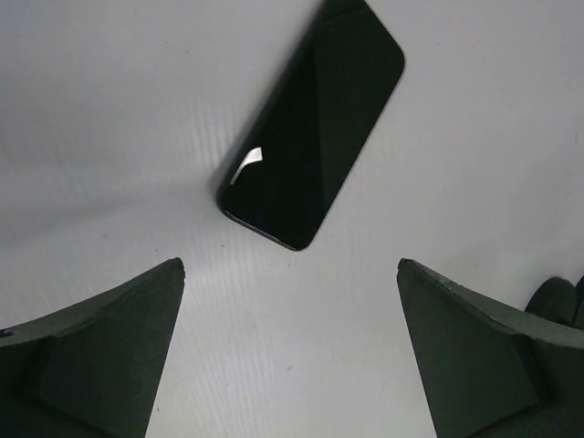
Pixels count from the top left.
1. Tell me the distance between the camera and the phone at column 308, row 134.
Around 21.0 cm
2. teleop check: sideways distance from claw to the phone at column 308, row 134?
Right 1.0 cm
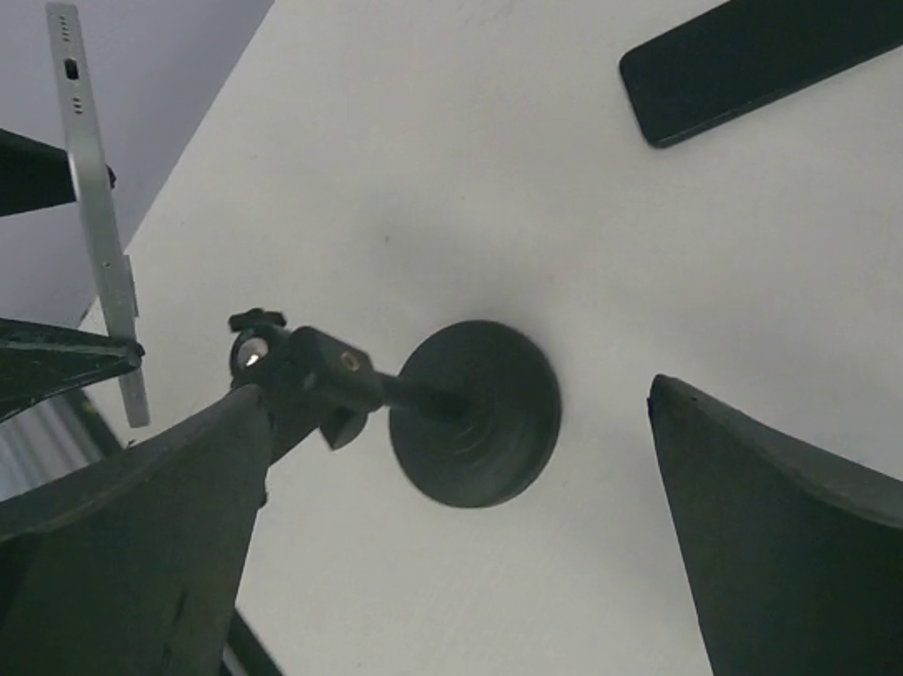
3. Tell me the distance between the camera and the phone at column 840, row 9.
Around 34.6 cm
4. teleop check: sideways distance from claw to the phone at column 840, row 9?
Right 20.2 cm
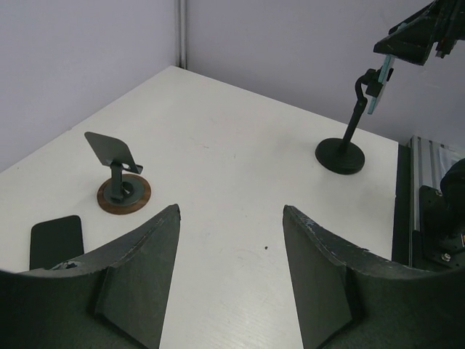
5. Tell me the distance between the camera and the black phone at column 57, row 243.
Around 43.3 cm
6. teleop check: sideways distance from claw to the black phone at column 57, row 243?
Left 27.0 cm
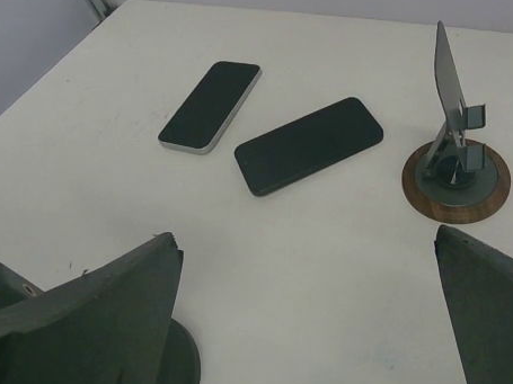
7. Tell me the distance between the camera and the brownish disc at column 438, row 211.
Around 37.6 cm
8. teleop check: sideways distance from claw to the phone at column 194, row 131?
Left 13.1 cm
